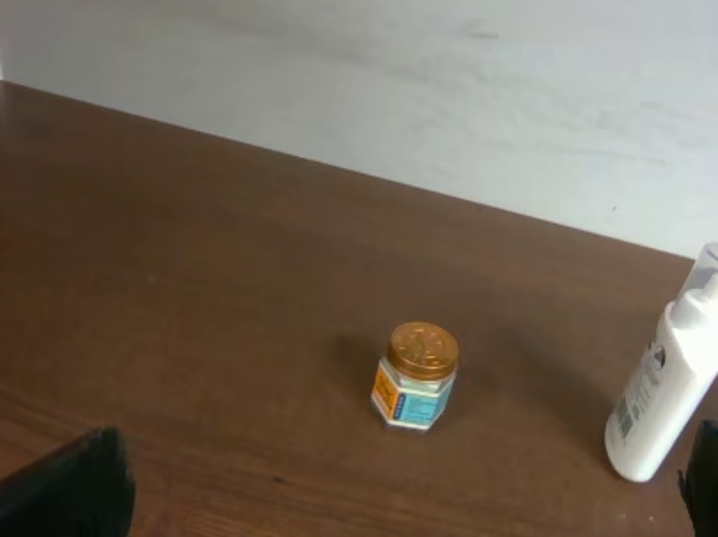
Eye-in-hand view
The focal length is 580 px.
Q1. Going by the picture, should the white bottle near (671,376) be shifted left or right to make it more off-centre?
A1. right

Q2. Tapping the white bottle near (671,376) on its left edge sends it which way, toward the centre or away from the centre of the image?
A2. away from the centre

